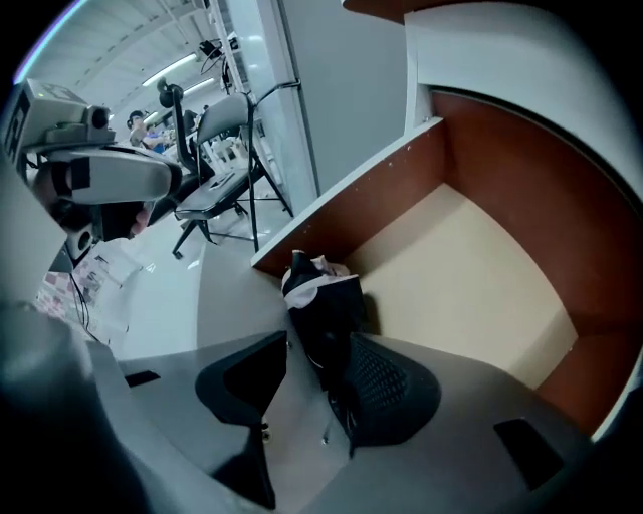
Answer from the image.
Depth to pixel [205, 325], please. 9.0 cm
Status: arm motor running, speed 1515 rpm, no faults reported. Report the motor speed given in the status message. 1515 rpm
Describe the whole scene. A wide-angle view looks past two black gripper fingers toward an open compartment with reddish-brown sides and a pale base, with a dark item that has a pale pink and white part near its edge. On the left are some white and grey equipment and a black folding chair on a light floor. A person and bright ceiling lights are visible in the background.
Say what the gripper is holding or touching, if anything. Apparently a dark item with a pale part
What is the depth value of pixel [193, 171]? 71.5 cm
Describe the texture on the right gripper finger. The black right finger has a patterned patch of small raised or perforated marks.
